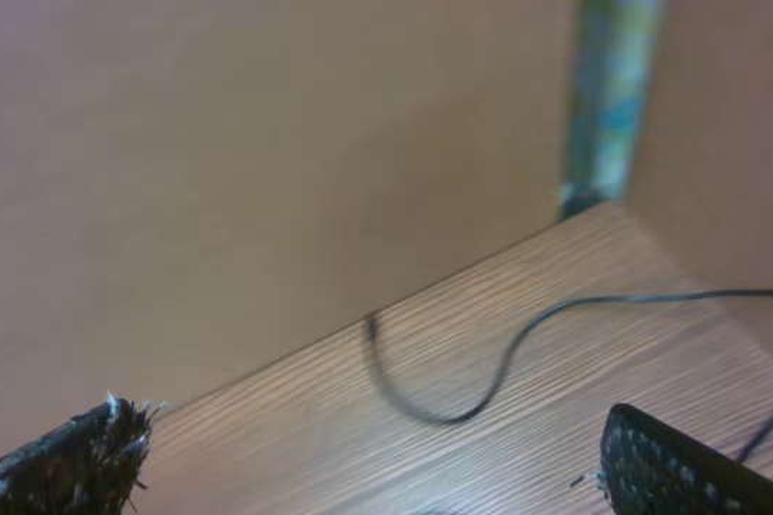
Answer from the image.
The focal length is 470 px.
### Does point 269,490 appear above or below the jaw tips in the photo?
Below

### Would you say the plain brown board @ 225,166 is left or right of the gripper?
Left

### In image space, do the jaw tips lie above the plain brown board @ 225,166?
No

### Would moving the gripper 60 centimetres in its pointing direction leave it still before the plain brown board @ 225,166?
No

